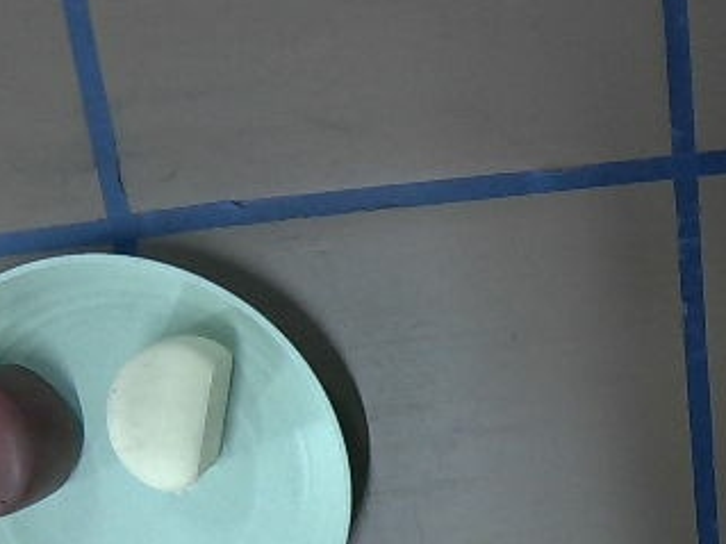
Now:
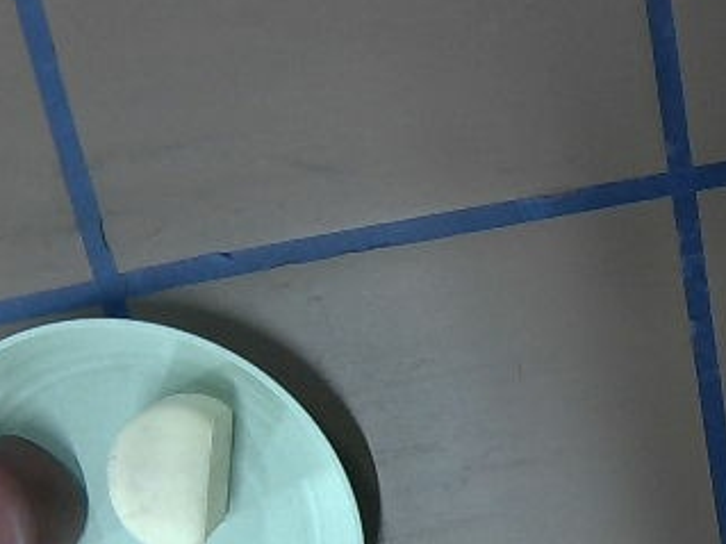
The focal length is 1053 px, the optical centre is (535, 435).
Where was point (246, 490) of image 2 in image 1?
[240, 435]
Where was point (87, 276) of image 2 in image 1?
[100, 214]
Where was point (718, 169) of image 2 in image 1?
[719, 157]
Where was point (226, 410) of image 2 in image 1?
[226, 355]
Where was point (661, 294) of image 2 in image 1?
[656, 274]
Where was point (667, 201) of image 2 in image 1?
[669, 184]
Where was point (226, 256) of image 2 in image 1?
[237, 205]
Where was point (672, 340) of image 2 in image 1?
[664, 319]
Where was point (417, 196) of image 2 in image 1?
[428, 161]
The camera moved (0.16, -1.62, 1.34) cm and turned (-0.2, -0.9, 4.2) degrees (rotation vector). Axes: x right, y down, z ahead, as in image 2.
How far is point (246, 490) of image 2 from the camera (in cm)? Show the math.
Match in image 1: (240, 435)
Lens distortion: small
Corrected for the turn = (240, 435) rotated by (0.2, 0.9, -4.2) degrees = (258, 452)
Parallax in y = 452 - 490 = -38 px
Pixels from centre = 452 - 435 = 17 px
Depth = (focal length * move down - pixels from centre * move ahead) / parallax = (1053 * (-1.62) - 17 * 1.34) / (-38) = (-1705.86 - 22.78) / (-38) = -1728.64 / (-38) = 45.5 cm
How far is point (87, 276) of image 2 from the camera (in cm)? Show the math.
Match in image 1: (100, 214)
Lens distortion: small
Corrected for the turn = (100, 214) rotated by (0.2, 0.9, -4.2) degrees = (104, 243)
Parallax in y = 243 - 276 = -33 px
Pixels from centre = 243 - 435 = -192 px
Depth = (focal length * move down - pixels from centre * move ahead) / parallax = (1053 * (-1.62) - (-192) * 1.34) / (-33) = (-1705.86 - (-257.28)) / (-33) = -1448.58 / (-33) = 43.9 cm
